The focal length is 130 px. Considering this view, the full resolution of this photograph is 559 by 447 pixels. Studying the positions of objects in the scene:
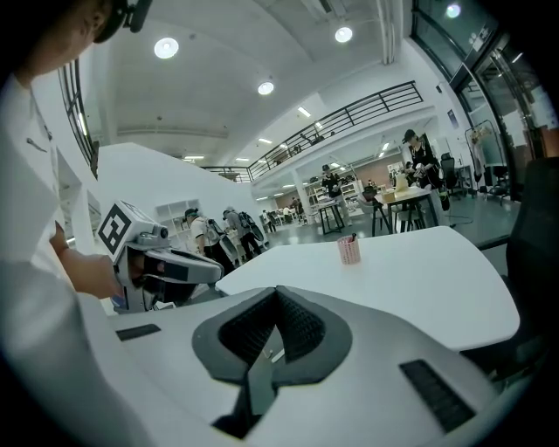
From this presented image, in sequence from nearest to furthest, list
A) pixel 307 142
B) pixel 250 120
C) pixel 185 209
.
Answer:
pixel 185 209 → pixel 307 142 → pixel 250 120

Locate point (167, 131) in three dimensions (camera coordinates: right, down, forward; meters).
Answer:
(-4.534, -3.679, 3.842)

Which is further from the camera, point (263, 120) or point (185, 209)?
point (263, 120)

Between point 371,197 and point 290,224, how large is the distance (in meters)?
3.295

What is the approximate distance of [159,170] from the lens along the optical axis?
2184 millimetres

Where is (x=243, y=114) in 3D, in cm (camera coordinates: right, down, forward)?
(-150.9, -468.5, 481.8)

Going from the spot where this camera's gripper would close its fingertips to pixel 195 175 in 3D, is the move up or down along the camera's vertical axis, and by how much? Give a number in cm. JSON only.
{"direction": "up", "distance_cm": 118.0}

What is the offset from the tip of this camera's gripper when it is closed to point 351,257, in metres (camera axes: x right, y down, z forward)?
(0.309, 0.096, 0.380)

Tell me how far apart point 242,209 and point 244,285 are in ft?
11.976

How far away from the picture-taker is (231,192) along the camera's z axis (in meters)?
3.871

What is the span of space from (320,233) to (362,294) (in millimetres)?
3458

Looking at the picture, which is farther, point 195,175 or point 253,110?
point 253,110

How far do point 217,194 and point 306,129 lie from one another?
4.127 meters

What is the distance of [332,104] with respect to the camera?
366.8cm

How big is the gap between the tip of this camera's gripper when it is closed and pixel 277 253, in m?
0.857

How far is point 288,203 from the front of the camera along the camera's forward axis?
5903 mm

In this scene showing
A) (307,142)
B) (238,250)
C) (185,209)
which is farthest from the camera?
(307,142)

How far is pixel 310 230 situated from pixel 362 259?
3.951 m

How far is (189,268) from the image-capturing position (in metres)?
0.136

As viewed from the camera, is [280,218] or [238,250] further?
[280,218]

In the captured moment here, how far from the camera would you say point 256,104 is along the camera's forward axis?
4.243m

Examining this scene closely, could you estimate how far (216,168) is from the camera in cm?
538.3

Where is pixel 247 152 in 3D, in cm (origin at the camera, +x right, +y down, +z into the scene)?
(-167.7, -384.9, 685.6)

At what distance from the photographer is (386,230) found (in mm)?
2159

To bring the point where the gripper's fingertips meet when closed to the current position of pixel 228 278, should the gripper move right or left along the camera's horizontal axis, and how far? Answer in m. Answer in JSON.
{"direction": "left", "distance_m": 0.295}

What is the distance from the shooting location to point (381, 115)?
267.2cm

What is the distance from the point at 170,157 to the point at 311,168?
5042 mm
